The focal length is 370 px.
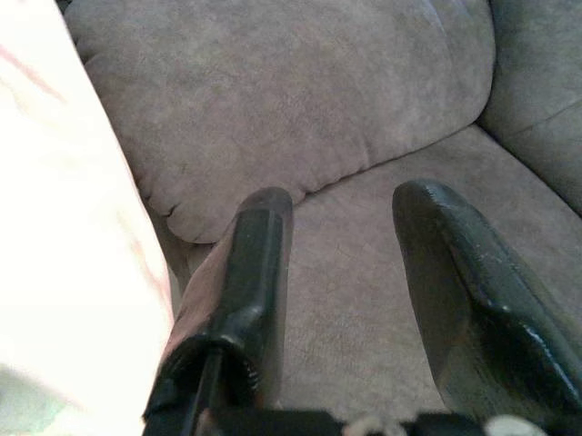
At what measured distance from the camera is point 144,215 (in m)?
0.267

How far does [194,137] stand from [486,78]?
18.05 inches

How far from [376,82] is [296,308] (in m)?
0.257

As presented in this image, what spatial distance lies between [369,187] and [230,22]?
9.22 inches

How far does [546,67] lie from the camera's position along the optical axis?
0.500m

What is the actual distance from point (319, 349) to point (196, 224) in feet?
0.547

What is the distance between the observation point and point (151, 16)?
12.37 inches

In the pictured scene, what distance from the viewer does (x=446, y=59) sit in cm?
47.8

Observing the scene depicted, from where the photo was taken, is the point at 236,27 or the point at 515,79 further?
the point at 515,79

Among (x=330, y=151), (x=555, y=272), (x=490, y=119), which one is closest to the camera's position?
(x=330, y=151)

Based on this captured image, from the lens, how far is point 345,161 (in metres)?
0.405

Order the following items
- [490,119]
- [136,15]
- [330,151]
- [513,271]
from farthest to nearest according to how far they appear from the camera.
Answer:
[490,119] > [330,151] > [136,15] > [513,271]

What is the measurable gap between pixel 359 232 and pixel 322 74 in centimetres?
16.9

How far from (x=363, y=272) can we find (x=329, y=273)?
0.036 metres

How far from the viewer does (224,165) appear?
319 millimetres

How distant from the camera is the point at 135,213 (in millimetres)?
256

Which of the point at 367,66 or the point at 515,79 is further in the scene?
the point at 515,79

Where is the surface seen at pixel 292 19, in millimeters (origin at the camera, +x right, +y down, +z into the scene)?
(1, -186, 360)

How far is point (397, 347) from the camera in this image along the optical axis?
0.351 m

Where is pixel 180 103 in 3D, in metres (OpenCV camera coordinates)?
(-0.092, -0.088, 0.304)

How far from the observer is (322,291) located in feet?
1.212

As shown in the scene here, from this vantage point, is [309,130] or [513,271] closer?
[513,271]

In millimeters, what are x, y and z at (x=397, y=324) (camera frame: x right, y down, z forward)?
(105, 114, 359)
